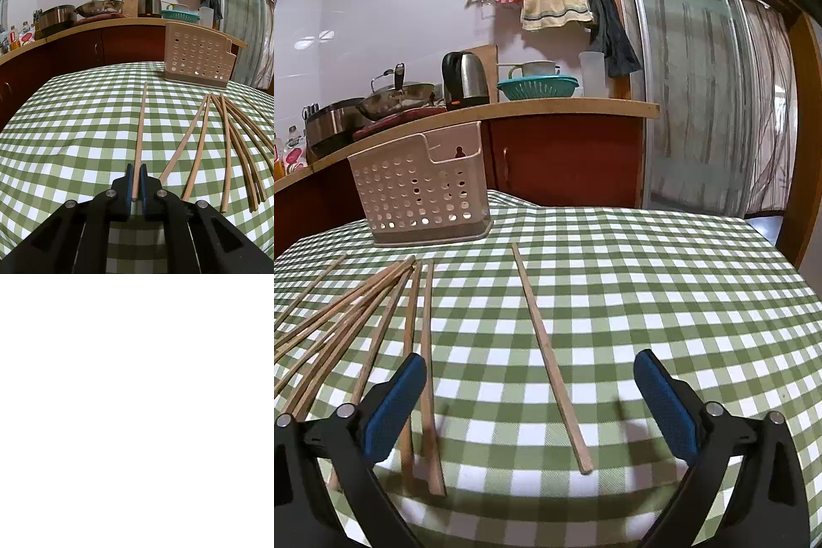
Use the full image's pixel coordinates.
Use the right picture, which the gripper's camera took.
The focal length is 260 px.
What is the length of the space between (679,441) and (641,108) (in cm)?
63.2

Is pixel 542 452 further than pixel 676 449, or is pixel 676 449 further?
pixel 542 452

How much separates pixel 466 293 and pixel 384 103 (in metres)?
0.921

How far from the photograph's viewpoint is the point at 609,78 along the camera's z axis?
2.747ft

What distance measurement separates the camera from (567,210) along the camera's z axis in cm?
38.3

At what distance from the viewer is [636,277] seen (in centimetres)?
24.1

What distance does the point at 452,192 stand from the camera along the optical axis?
0.922ft

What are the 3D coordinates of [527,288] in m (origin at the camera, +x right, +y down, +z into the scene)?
(-0.018, 0.013, 0.226)

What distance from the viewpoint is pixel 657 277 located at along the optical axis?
0.783 feet

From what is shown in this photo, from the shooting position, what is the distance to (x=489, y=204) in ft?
1.584

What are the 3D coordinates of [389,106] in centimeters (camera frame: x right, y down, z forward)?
(-56.0, -62.4, 66.3)

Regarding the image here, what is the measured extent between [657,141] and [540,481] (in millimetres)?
1544

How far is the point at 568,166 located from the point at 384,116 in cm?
73.0

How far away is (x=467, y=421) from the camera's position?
12.7cm

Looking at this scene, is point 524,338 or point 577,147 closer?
point 524,338

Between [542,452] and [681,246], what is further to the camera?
[681,246]

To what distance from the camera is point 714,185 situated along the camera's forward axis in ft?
4.244
